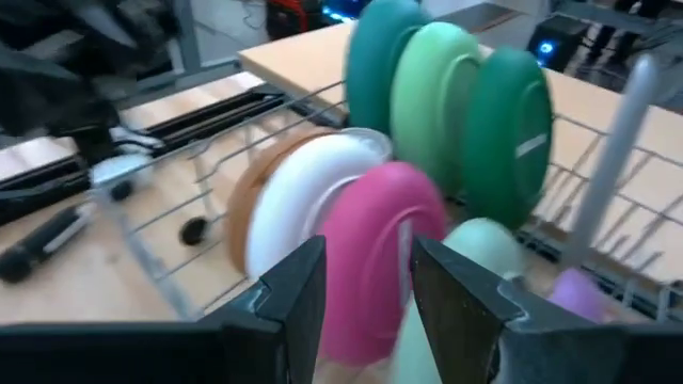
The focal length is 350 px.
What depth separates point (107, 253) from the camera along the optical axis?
17.94 inches

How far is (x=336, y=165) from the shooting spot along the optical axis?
0.993 ft

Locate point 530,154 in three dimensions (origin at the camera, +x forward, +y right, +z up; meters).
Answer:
(0.428, 0.236, 0.045)

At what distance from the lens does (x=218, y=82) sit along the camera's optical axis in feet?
2.664

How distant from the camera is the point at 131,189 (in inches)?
20.74

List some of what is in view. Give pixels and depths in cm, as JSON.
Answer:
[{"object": "pink plate", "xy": [374, 256], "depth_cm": 26.7}]

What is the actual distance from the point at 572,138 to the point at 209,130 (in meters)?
0.753

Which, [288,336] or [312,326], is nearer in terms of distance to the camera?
[288,336]

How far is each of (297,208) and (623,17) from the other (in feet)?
11.480

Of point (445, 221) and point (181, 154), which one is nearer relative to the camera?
point (445, 221)

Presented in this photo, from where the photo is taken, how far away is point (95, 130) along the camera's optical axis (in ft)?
1.672

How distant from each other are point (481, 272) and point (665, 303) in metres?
0.543

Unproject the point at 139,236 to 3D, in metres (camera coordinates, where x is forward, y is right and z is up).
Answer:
(0.480, -0.283, -0.064)

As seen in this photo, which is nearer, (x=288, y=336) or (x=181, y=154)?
(x=288, y=336)

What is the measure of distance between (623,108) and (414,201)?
0.666 feet

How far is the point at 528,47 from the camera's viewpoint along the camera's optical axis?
2.426m

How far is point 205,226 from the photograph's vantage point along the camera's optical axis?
0.485 metres

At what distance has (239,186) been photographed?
30.3 cm
